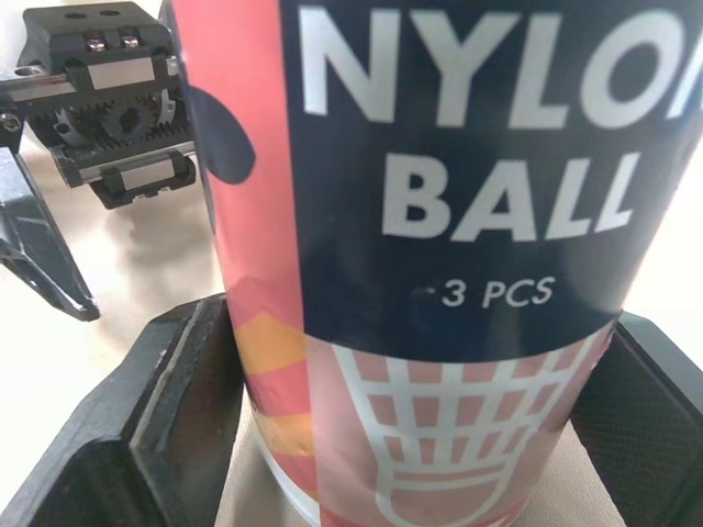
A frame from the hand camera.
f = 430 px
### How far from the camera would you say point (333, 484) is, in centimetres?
About 7.3 centimetres.

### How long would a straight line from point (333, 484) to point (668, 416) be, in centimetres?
About 5.3 centimetres.

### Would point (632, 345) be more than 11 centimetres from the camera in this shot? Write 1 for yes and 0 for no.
0

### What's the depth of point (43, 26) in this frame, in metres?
About 0.123 metres.

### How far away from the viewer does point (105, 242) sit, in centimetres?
About 16.0 centimetres.

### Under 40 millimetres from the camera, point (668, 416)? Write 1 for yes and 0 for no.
0

